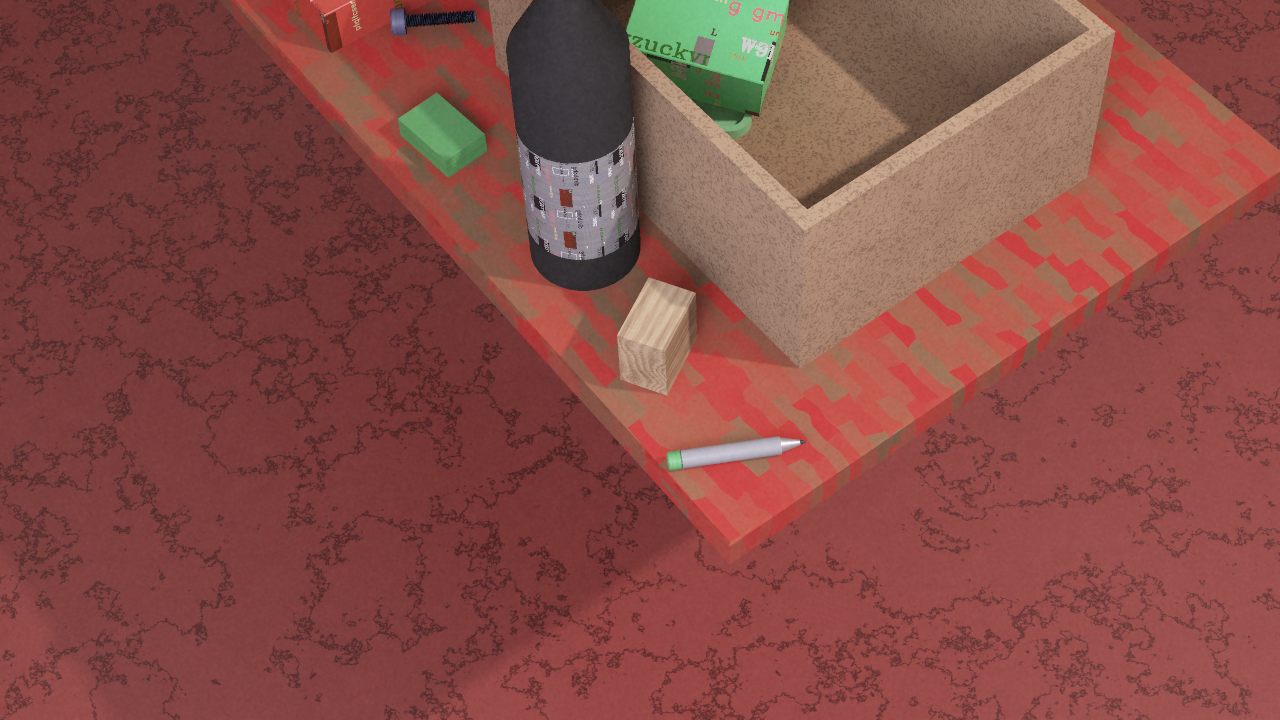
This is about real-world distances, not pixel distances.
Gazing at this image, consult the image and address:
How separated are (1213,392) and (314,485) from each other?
3.202 ft

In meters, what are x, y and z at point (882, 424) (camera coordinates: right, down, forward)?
(0.182, 0.048, 1.711)

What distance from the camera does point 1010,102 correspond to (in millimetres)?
1670

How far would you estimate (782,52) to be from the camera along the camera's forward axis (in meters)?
1.925

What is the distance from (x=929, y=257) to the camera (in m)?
1.756

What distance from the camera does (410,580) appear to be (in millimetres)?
2378

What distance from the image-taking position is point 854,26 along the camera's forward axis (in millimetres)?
1939

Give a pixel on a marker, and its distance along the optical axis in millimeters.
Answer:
[730,452], 1686 millimeters

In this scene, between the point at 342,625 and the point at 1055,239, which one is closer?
the point at 1055,239

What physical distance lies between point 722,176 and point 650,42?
202 millimetres

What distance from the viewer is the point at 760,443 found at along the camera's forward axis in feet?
5.539

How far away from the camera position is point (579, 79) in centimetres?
159.8

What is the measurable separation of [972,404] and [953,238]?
2.436ft

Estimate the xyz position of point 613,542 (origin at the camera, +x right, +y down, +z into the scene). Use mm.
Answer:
(-28, 191, 2396)

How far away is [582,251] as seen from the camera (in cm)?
175.0

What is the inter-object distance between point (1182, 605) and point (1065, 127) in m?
0.752

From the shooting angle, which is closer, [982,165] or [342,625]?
[982,165]

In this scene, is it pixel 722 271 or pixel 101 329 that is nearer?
pixel 722 271
